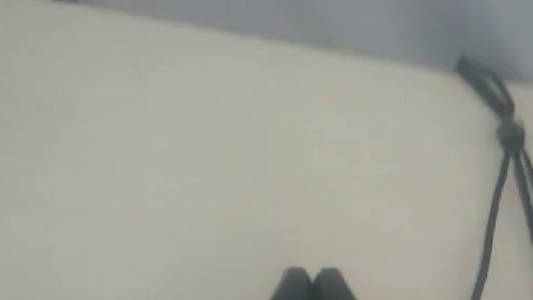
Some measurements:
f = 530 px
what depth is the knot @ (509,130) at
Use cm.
50.3 centimeters.
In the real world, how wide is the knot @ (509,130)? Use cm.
Close to 2.5 centimeters.
